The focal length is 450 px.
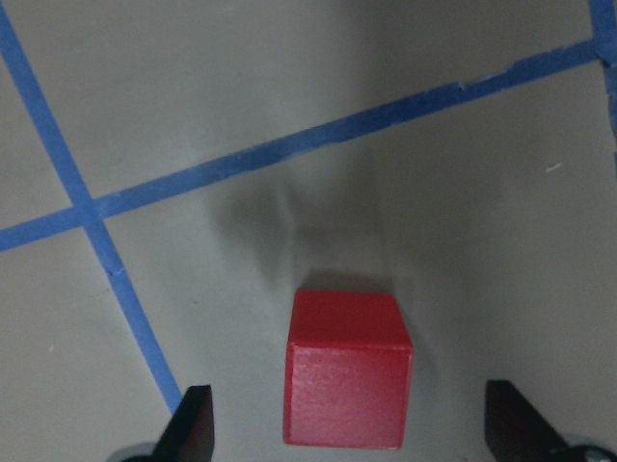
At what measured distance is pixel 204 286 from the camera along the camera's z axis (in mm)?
214

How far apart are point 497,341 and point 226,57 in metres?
0.183

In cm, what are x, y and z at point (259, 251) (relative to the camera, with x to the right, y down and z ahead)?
(-2.4, 0.9, 20.9)

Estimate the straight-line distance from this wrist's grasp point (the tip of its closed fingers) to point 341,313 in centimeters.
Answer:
4.0

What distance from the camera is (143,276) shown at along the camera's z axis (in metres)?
0.213

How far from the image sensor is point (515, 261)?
20.9cm

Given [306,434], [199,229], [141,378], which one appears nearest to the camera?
[306,434]

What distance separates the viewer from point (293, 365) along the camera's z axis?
17.2cm

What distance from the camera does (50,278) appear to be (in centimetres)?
21.4

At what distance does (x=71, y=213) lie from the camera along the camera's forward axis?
205 mm

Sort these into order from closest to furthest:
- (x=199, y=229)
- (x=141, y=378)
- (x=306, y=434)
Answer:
(x=306, y=434) < (x=199, y=229) < (x=141, y=378)

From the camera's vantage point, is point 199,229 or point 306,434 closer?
point 306,434

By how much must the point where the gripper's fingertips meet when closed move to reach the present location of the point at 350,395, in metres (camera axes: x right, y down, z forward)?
(0.003, 0.006, 0.015)

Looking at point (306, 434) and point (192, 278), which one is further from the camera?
point (192, 278)

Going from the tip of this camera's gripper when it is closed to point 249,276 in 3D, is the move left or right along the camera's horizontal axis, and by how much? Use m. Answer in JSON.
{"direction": "left", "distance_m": 0.042}

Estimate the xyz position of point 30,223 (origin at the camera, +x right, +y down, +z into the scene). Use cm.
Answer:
(-13.0, -0.4, 20.6)

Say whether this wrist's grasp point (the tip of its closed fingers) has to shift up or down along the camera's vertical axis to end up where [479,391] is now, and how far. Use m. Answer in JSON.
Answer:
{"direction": "down", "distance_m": 0.024}

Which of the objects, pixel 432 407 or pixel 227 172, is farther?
pixel 432 407

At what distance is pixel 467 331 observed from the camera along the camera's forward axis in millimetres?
219

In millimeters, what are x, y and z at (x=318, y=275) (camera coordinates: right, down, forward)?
(4, 20, 212)

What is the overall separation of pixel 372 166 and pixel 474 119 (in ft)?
0.155

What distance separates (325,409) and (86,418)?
0.141 meters

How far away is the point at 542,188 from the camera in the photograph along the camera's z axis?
0.653 feet

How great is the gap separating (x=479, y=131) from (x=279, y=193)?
9.1cm

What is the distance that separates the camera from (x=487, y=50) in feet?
0.602

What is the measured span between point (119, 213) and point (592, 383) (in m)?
0.248

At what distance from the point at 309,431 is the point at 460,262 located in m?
0.101
